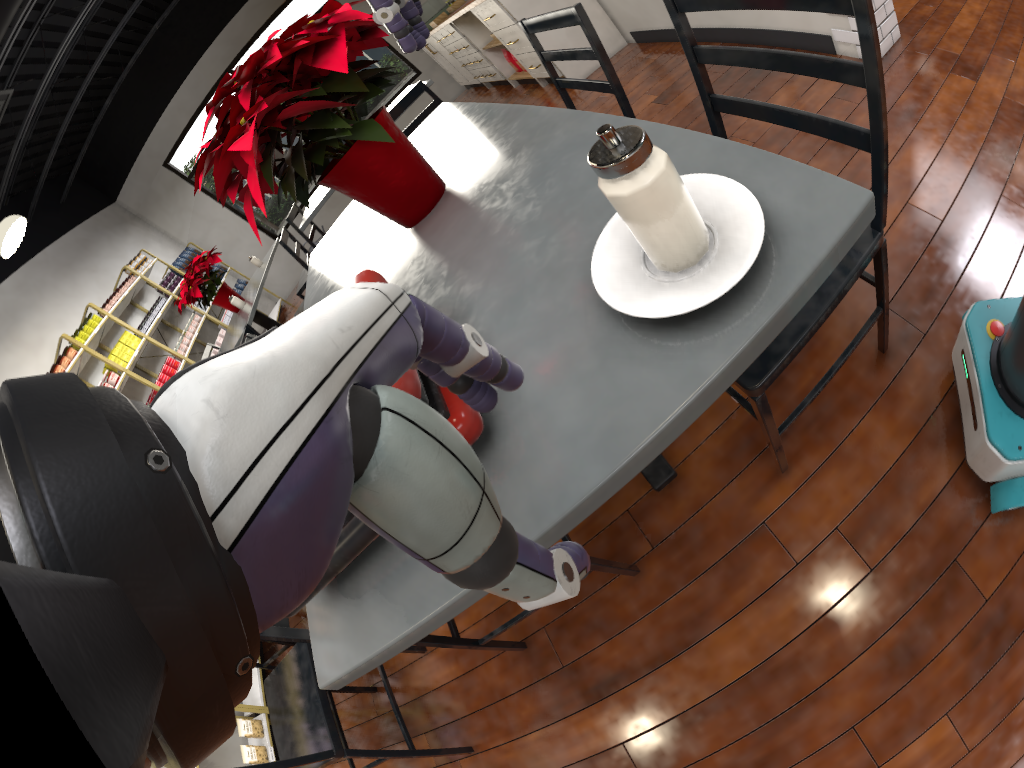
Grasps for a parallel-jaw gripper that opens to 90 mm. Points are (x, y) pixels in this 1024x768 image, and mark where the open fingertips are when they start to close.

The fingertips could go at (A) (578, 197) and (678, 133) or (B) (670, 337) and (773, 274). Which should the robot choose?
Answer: A

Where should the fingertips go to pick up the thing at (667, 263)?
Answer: [[588, 190], [669, 140]]

